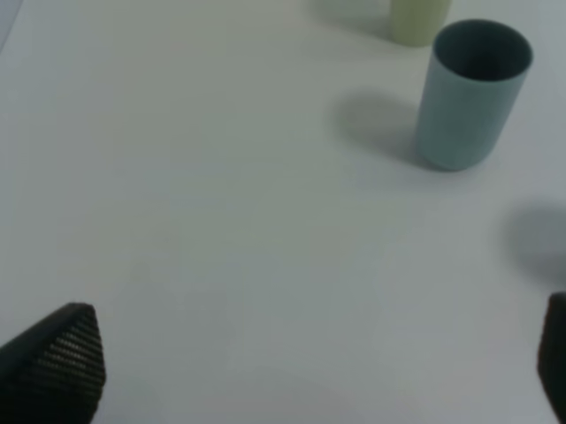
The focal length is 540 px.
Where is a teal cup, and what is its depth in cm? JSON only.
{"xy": [482, 59], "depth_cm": 43.0}
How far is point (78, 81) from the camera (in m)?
0.536
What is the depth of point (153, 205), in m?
0.440
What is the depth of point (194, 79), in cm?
53.3
